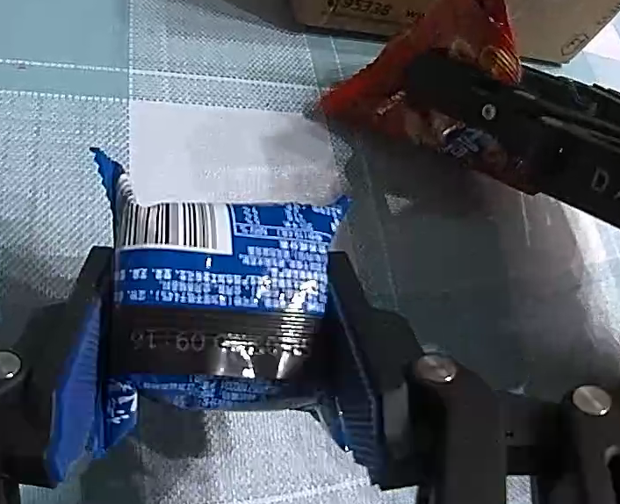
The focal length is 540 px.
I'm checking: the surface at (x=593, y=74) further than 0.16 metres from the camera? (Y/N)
Y
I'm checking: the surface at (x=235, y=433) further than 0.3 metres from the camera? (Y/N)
N
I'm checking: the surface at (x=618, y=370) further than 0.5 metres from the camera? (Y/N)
N
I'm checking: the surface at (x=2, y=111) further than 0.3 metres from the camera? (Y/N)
N
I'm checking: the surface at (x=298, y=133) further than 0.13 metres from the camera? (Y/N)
Y
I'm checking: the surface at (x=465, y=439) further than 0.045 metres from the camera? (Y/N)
Y
